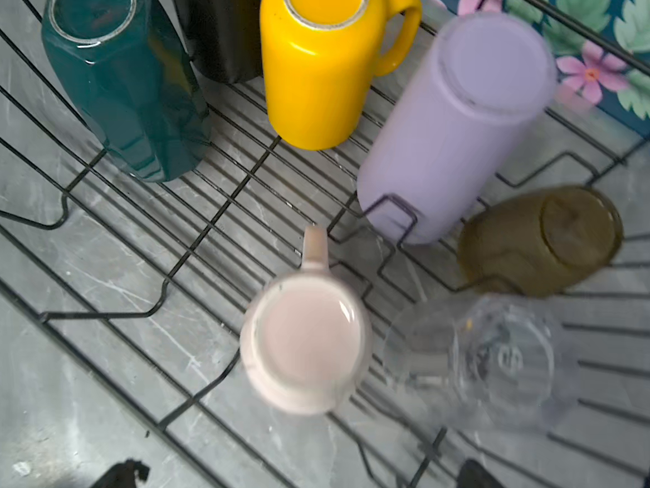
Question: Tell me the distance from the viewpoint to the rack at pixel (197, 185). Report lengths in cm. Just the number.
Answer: 31.7

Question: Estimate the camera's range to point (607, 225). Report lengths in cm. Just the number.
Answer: 22.9

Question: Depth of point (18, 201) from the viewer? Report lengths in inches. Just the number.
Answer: 11.8

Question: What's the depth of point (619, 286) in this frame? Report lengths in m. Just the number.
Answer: 0.340

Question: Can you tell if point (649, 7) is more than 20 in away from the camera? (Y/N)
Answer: N

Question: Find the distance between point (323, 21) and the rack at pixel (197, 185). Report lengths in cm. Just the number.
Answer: 16.0

